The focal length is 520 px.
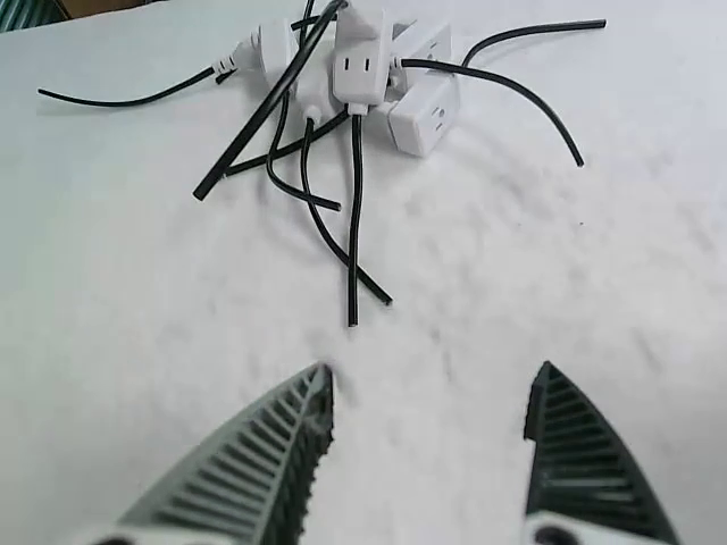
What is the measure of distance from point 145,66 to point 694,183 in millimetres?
339

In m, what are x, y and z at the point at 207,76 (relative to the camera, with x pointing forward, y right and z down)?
(0.333, -0.095, -0.123)

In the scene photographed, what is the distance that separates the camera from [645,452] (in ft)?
0.69

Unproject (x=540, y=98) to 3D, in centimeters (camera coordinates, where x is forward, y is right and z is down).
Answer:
(27.4, 9.8, -9.0)

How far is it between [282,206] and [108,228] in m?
0.10

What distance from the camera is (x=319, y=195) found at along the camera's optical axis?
0.28 m

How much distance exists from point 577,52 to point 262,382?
257 millimetres

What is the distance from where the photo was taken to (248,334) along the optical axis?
0.24 metres

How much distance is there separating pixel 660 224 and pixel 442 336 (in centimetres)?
12.2

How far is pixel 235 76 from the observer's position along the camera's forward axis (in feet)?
1.08

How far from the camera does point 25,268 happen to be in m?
0.28

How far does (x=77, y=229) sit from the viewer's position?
28.3 centimetres

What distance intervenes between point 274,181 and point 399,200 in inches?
2.67

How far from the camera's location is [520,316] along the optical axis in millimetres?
237

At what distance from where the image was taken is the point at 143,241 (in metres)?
0.27

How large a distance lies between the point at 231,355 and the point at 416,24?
0.22 meters

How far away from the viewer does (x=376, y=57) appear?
0.28m

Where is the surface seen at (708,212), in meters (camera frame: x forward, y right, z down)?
(0.253, 0.173, -0.027)
